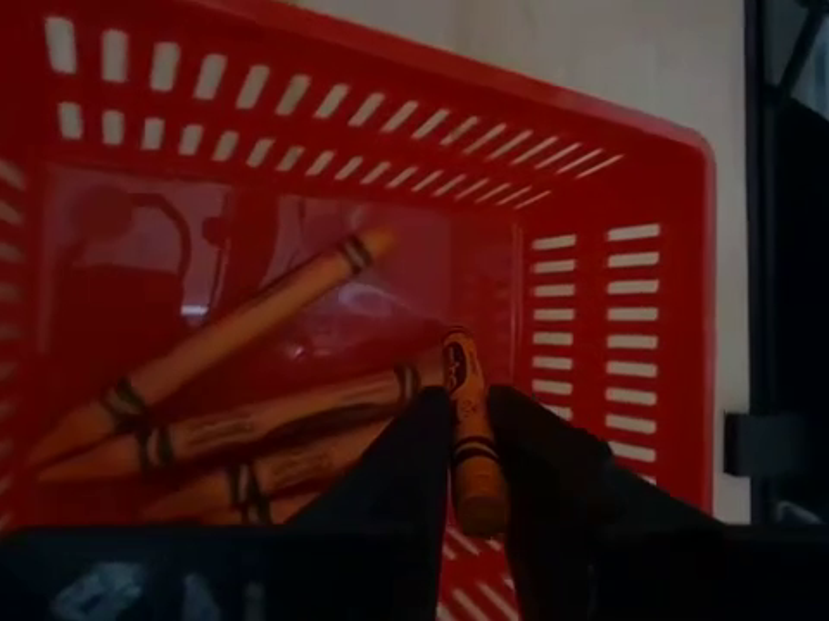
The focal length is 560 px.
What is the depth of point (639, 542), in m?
0.051
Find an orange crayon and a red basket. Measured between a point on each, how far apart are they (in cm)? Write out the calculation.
Orange crayon: at (104, 414), depth ≈ 11.6 cm
Red basket: at (132, 149), depth ≈ 11.6 cm
Difference in the image plane ≈ 5.6 cm
Depth difference = 11.6 − 11.6 = 0.0 cm
Distance = √(difference in the image plane² + depth difference²) = √(5.6² + 0.0²) = 5.6 cm
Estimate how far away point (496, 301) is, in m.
0.171
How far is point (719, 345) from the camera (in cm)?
23.1
